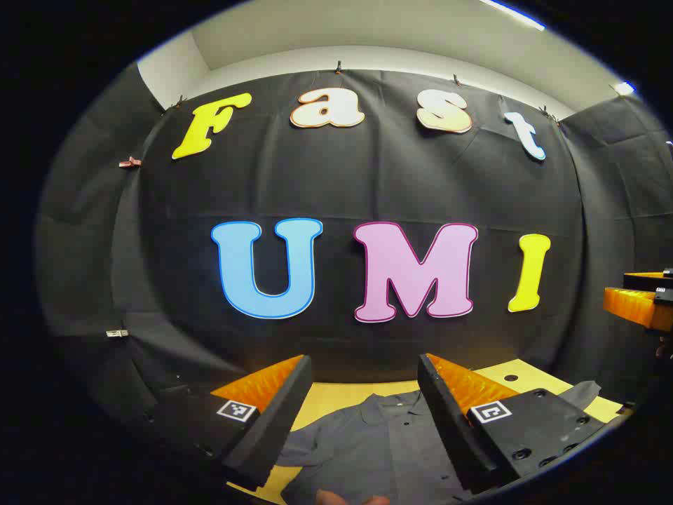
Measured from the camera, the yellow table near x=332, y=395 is 0.585 metres away.
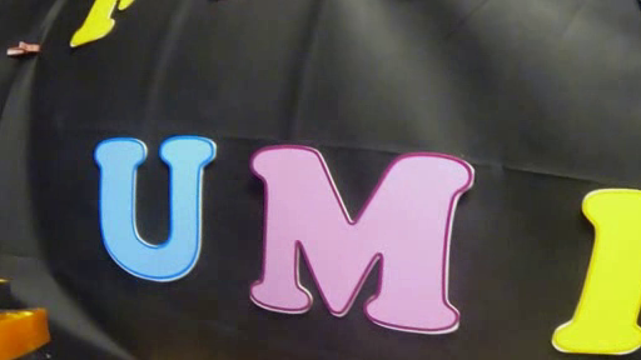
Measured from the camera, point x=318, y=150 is 0.625 metres away.
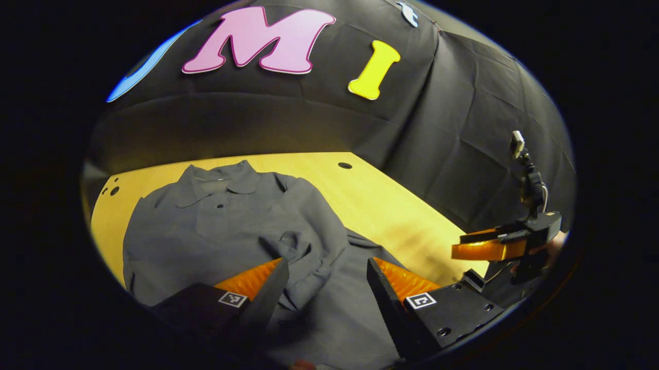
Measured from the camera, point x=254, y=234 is 0.236 metres away.
